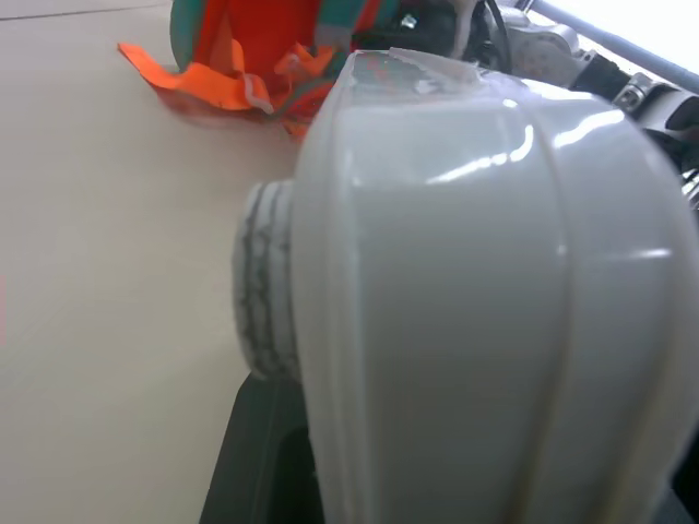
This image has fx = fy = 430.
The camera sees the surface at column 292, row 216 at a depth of 8.6 centimetres.
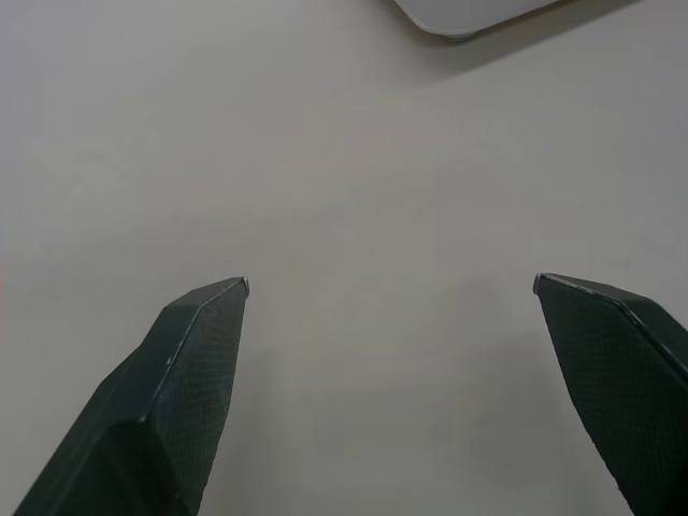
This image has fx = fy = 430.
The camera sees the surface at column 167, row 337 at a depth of 6.6 centimetres.
